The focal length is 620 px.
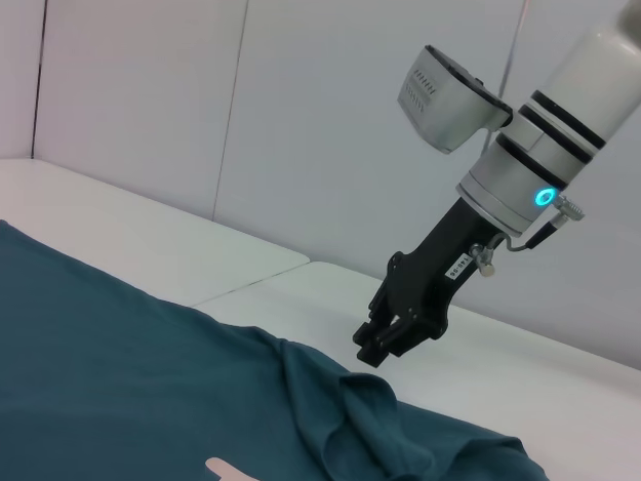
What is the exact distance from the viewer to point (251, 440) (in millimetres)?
437

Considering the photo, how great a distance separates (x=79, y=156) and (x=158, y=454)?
2.621 feet

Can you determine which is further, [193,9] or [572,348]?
[193,9]

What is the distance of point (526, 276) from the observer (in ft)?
2.666

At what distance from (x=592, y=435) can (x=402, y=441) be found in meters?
0.205

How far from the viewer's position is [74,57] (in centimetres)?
105.2

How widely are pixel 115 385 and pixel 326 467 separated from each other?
0.170 metres

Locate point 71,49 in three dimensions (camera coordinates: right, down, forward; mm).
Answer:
(-416, -319, 1052)

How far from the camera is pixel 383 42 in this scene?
0.845 meters

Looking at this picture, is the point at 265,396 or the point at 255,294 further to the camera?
the point at 255,294

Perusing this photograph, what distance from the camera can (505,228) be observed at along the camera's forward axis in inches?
18.19

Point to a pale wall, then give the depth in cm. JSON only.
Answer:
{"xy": [302, 116], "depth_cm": 90.8}

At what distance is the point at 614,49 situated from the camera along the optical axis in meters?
0.419

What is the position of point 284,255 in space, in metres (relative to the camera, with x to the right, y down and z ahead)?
(-0.051, 0.022, 0.893)

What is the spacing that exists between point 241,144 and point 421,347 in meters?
0.447

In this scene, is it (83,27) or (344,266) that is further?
(83,27)

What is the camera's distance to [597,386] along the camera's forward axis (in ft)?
2.216

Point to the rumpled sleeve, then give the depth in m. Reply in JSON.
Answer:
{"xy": [347, 404], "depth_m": 0.495}

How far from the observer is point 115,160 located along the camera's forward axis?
1.054 metres
